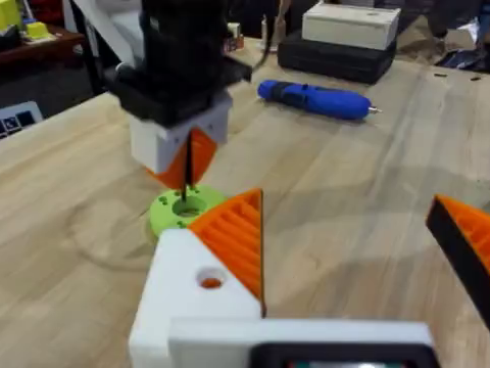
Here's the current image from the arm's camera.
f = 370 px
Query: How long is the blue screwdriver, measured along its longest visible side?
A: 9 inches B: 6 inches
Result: A
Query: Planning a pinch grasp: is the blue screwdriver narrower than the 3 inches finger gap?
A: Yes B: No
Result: A
